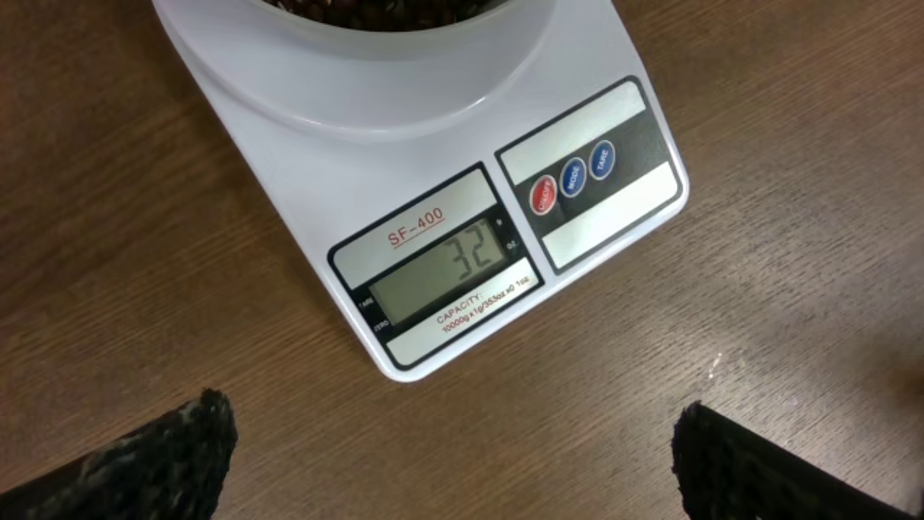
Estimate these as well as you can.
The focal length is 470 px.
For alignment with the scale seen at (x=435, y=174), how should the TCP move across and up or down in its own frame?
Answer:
1.0 cm left; 2.5 cm up
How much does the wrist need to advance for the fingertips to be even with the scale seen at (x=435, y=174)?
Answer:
10.0 cm
